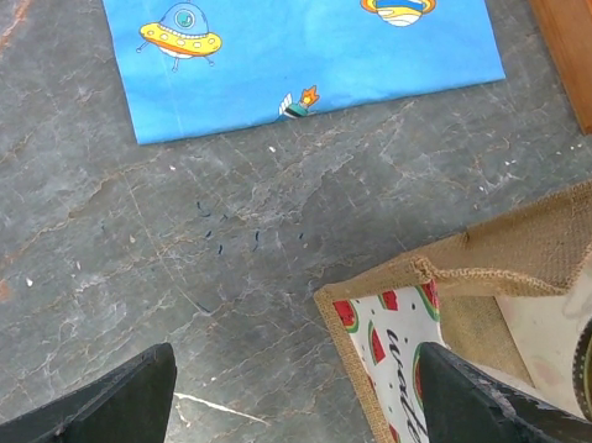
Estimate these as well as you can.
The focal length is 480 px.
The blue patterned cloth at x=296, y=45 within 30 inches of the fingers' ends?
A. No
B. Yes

B. Yes

